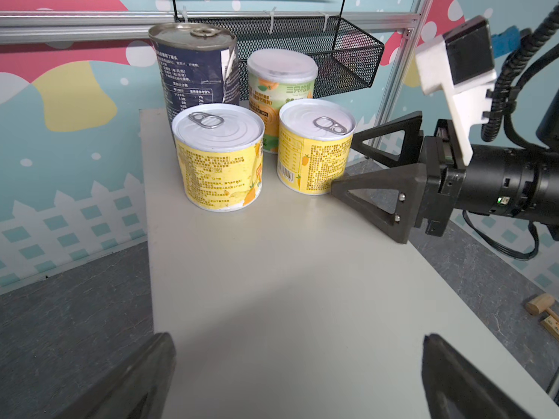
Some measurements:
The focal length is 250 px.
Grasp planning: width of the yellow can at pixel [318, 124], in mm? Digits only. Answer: 67
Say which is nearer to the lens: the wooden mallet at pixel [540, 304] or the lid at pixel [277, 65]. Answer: lid
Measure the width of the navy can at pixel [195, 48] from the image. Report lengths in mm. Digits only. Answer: 69
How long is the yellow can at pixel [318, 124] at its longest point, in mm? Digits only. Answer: 95
